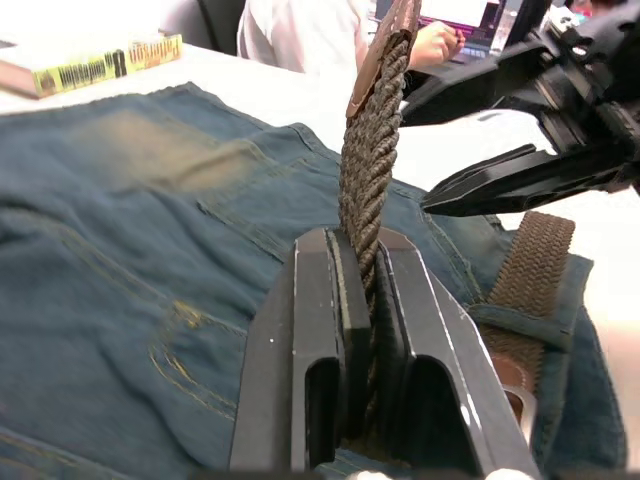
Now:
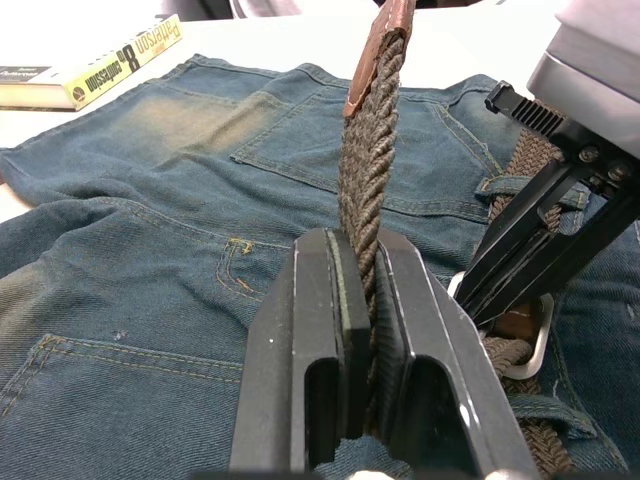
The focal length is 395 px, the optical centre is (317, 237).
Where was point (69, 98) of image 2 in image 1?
[35, 85]
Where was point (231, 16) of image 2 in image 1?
[235, 53]
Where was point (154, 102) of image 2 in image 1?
[130, 117]
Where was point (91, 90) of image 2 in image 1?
[63, 84]
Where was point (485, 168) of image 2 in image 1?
[466, 291]
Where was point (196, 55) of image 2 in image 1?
[189, 83]
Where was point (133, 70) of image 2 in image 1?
[118, 77]
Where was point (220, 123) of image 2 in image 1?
[196, 162]
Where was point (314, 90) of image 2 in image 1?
[301, 153]
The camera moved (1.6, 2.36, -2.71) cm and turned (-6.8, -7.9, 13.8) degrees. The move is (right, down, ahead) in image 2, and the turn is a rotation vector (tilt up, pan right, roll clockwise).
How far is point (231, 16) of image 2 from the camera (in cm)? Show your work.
In image 1: (235, 53)
Lens distortion: small
Without the rotation = (235, 53) rotated by (6.8, 7.9, -13.8) degrees = (239, 19)
Disparity in x = 239 - 231 = 8 px, too small to triangulate
Estimated depth: about 80.9 cm
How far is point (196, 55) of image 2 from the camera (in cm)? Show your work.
In image 1: (189, 83)
Lens distortion: small
Without the rotation = (189, 83) rotated by (6.8, 7.9, -13.8) degrees = (203, 64)
Disparity in y = 64 - 55 = 9 px, too small to triangulate
Estimated depth: about 52.3 cm
